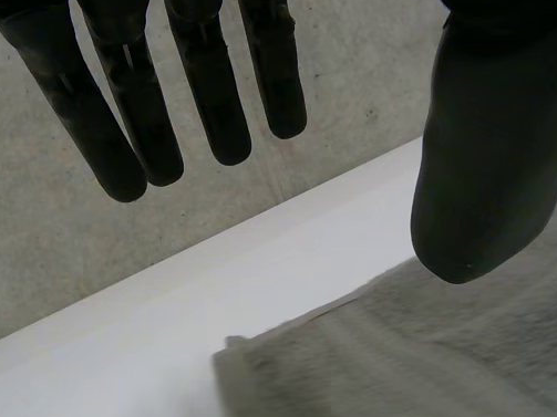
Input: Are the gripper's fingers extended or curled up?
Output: Extended
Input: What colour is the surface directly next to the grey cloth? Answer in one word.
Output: White
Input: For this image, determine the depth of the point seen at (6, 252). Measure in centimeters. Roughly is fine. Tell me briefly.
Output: Maybe 58cm.
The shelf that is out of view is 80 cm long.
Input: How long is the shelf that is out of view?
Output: The shelf is 80 cm long.
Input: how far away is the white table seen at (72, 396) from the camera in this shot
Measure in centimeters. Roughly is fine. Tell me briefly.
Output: Roughly 37cm from the viewpoint.
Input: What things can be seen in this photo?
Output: The photo shows black robot fingers, a grey cloth, a white surface and a speckled grey concrete-like surface.
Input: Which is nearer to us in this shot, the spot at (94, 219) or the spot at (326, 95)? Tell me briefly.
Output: The spot at (94, 219) is the nearer one.
